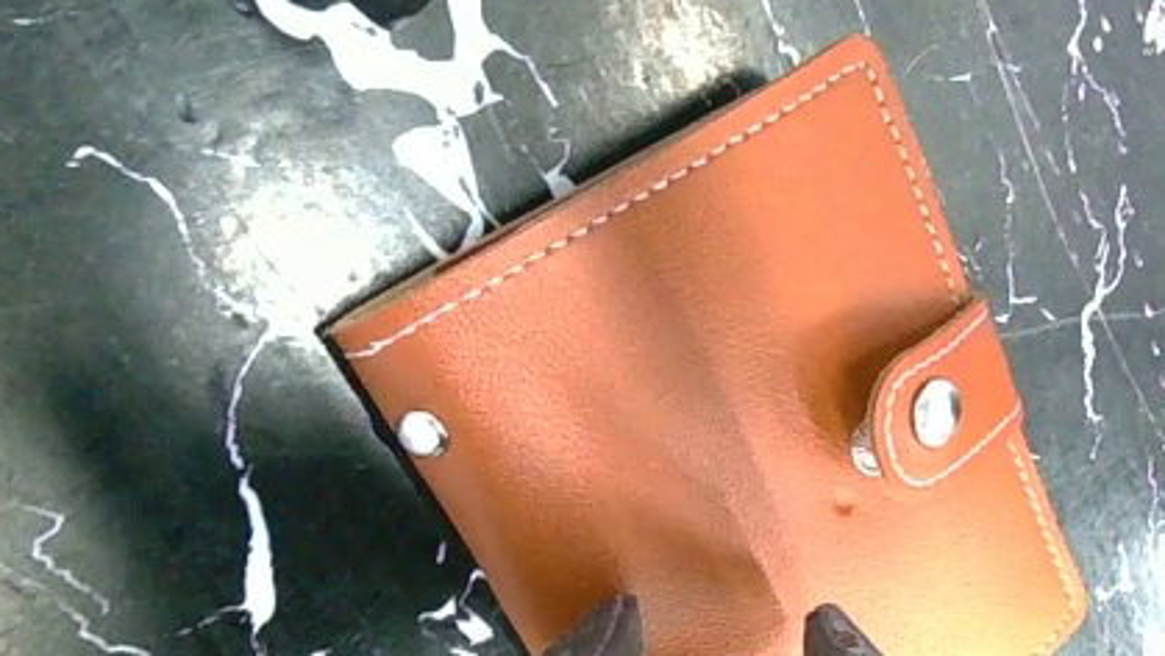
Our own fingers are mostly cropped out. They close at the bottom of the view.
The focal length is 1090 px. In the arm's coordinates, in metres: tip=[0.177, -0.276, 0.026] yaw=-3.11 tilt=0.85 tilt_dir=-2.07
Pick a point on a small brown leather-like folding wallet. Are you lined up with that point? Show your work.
Small brown leather-like folding wallet: pixel (710, 393)
Where the gripper would land if it went straight down: (701, 621)
Error right in the picture: about 0.000 m
Error up in the picture: about 0.032 m
Picture right, in the arm's axes = (cos(yaw), sin(yaw)) = (cos(-3.11), sin(-3.11)) = (-1.000, -0.032)
Picture up, in the arm's axes = (-sin(yaw), cos(yaw)) = (0.032, -1.000)
Move = error right * picture right + error up * picture up = 0.000 * (-1.000, -0.032) + 0.032 * (0.032, -1.000) = (0.001, -0.032) m
Target = tip + move = (0.177, -0.276) + (0.001, -0.032) = (0.178, -0.308) m
Length of the move = sqrt(0.001^2 + (-0.032)^2) = 0.032 m
Lined up (within 0.02 m)? 0.032 >= 0.02, so no
